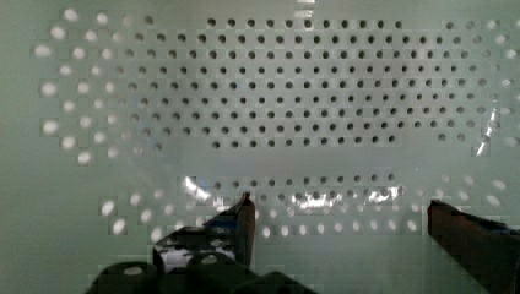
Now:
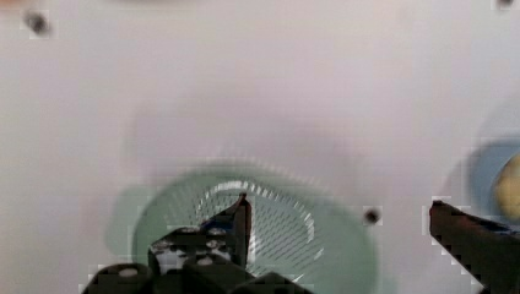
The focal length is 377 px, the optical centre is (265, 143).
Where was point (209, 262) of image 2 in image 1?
on the gripper
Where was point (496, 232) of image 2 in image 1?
on the gripper
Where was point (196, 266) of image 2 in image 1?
on the gripper
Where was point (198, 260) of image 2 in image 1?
on the gripper
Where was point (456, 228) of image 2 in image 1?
on the gripper
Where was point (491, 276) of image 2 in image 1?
on the gripper
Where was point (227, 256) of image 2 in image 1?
on the gripper
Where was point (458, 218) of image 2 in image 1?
on the gripper
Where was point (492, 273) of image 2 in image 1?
on the gripper
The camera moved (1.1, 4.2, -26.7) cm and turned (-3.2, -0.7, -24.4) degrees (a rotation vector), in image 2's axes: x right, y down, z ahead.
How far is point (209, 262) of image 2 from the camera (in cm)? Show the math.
In image 1: it moves with the camera, so can't triangulate
Estimated depth ≈ 10.1 cm
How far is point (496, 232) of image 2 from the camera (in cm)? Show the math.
In image 1: it moves with the camera, so can't triangulate
Estimated depth ≈ 12.8 cm
